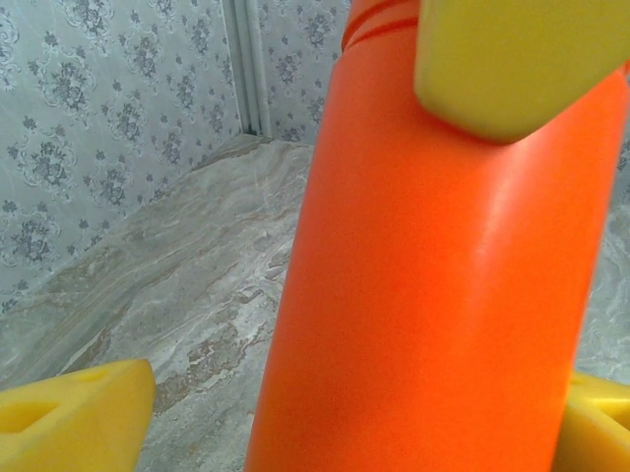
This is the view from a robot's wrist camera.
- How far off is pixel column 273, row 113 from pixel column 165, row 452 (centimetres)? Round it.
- approx. 60 cm
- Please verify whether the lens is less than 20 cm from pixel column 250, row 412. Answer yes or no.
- no
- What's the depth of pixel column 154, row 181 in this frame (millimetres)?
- approx. 559 mm
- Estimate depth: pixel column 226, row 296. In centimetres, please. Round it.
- approx. 40 cm
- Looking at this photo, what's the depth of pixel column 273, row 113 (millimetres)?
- approx. 731 mm
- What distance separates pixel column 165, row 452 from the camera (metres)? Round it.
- approx. 0.28 m
